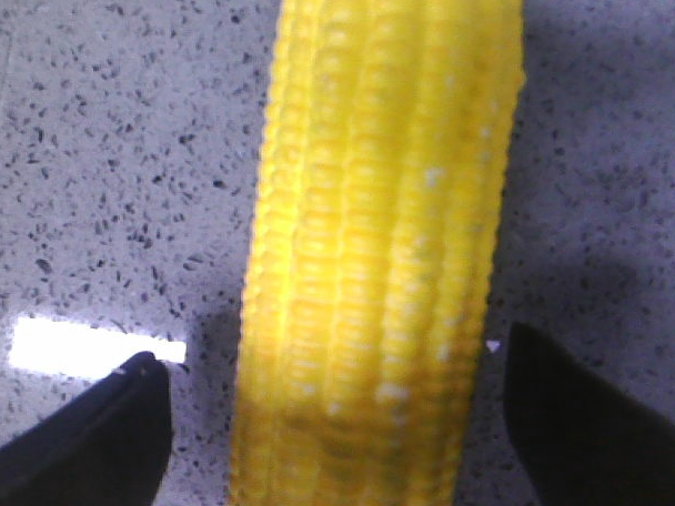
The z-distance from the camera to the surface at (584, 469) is 9 cm.
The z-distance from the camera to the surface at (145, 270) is 14 cm.
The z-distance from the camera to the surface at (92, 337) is 14 cm.
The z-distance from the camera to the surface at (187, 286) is 14 cm.
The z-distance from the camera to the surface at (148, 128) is 14 cm.
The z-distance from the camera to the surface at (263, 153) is 11 cm.
